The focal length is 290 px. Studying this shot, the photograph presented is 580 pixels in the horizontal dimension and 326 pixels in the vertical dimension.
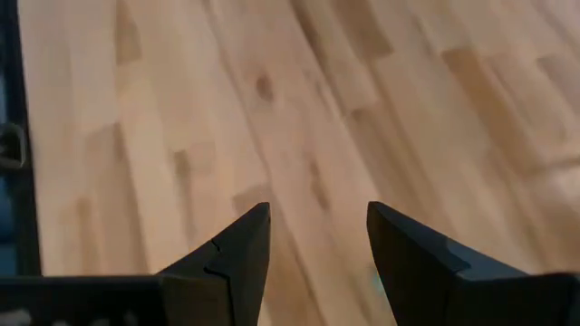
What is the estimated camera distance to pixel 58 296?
3.5cm

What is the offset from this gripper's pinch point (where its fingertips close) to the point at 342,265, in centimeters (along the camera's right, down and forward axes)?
(3.1, 7.4, 15.6)

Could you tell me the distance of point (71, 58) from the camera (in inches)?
13.40

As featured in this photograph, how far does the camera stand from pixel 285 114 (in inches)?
12.24

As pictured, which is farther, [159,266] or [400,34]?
[400,34]

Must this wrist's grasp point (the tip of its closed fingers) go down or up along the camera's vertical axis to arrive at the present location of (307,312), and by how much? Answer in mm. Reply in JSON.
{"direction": "down", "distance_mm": 111}

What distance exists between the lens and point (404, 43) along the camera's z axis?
0.33 metres

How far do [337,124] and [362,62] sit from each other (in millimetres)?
81

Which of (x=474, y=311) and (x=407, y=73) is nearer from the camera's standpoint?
(x=474, y=311)

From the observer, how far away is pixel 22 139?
294mm

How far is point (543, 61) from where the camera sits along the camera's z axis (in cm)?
32.2

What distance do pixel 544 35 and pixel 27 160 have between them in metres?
0.58

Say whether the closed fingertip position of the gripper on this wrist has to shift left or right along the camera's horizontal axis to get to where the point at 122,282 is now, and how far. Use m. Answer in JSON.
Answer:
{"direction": "left", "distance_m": 0.032}

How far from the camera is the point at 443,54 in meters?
0.33

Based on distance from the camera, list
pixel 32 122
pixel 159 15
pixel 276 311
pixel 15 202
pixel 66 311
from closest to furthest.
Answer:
pixel 66 311
pixel 276 311
pixel 15 202
pixel 32 122
pixel 159 15

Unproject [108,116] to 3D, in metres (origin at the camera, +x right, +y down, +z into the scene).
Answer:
(-0.204, -0.051, 0.316)

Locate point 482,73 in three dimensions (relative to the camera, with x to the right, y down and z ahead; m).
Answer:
(0.204, -0.098, 0.320)

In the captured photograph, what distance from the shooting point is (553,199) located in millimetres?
277

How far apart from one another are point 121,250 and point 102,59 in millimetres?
222

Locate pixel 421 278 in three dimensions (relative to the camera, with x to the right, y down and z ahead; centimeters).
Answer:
(3.0, 2.8, 7.0)

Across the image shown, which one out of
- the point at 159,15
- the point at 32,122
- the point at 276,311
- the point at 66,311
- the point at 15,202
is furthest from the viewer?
the point at 159,15

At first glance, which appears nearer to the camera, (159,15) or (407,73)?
(407,73)

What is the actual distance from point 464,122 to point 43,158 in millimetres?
440

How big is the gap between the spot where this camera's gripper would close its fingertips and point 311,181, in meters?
0.18

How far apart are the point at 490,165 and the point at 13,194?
1.546ft

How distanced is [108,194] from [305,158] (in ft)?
0.66

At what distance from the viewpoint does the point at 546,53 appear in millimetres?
325
